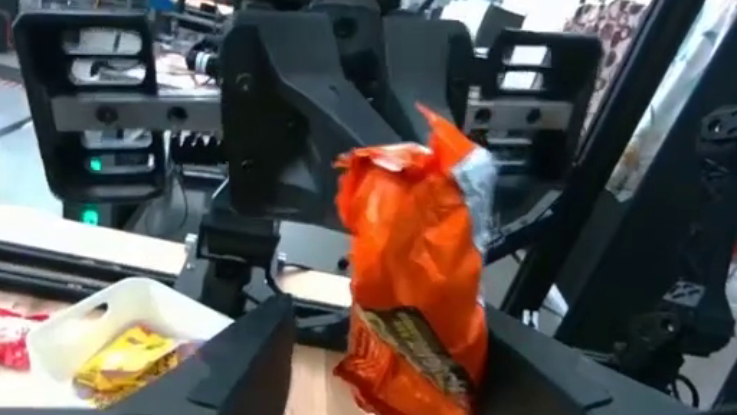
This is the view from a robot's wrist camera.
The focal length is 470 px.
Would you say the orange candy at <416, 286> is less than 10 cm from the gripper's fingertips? Yes
